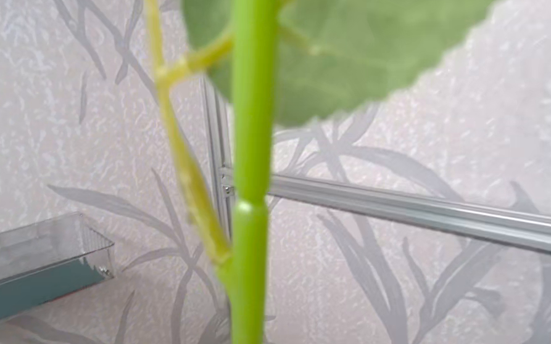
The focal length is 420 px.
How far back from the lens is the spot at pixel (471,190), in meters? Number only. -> 0.574
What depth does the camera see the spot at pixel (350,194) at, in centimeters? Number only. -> 67.1
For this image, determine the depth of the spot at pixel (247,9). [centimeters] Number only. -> 5.4
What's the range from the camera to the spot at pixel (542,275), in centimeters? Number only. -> 53.9
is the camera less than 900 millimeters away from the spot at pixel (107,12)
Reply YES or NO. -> YES.
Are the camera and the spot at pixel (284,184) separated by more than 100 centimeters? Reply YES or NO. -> NO.
